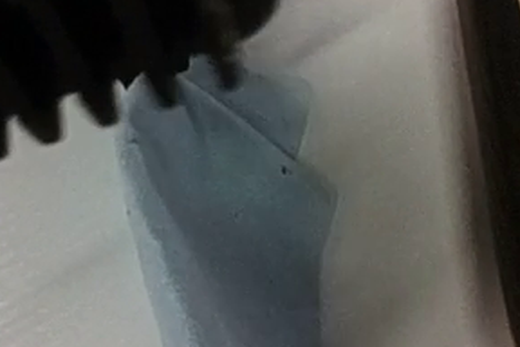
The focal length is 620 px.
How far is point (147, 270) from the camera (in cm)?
16.8
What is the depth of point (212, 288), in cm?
15.6
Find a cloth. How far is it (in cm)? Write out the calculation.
Position in the image: (237, 259)
Endpoints: (154, 310), (322, 269)
Apparent span = √((322 − 154)² + (310 − 269)²) = 173 px
Actual span ≈ 4.9 cm
Depth = focal length × actual span / apparent span = 620 × 4.9 / 173 = 17.6 cm
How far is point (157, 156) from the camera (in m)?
0.17
